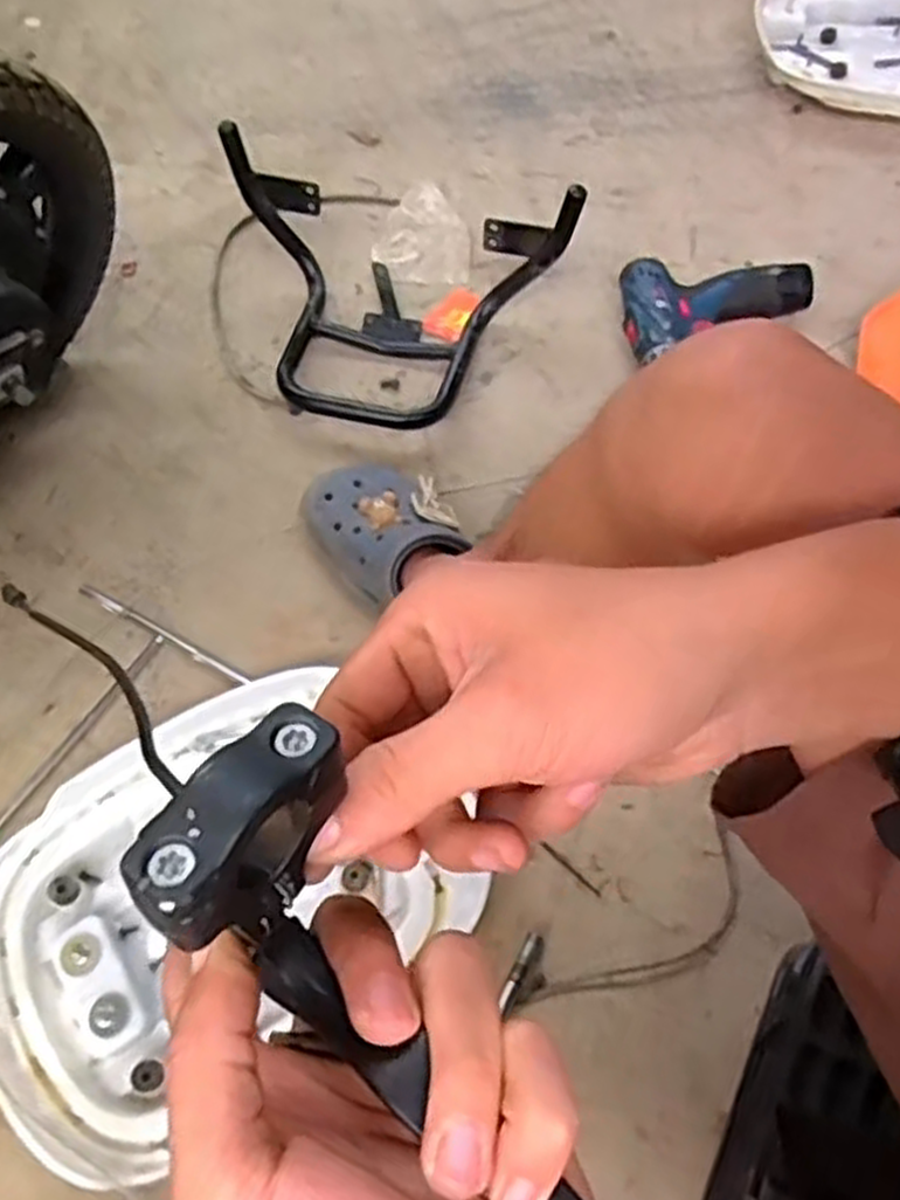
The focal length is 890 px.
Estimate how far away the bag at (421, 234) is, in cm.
97.4
